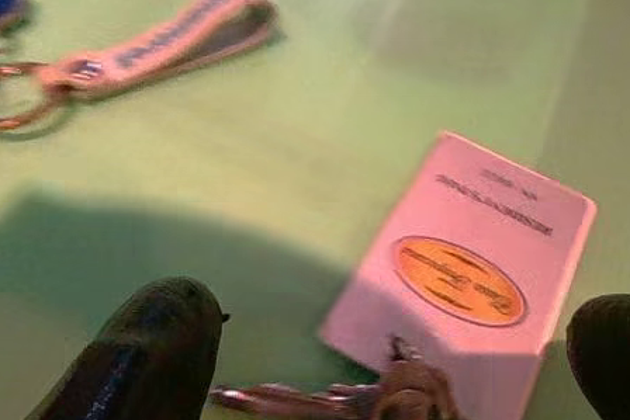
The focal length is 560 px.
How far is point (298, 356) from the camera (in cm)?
12.9
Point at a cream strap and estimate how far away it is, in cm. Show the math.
Location: (231, 20)
Opposite edges: (70, 92), (268, 1)
Span in pixels = √((268 - 70)² + (92 - 1)²) = 218 px
True span ≈ 6.5 cm
Depth = focal length × true span / span in pixels = 560 × 6.5 / 218 = 16.7 cm
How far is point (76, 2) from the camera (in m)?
0.180
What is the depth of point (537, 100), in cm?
18.8
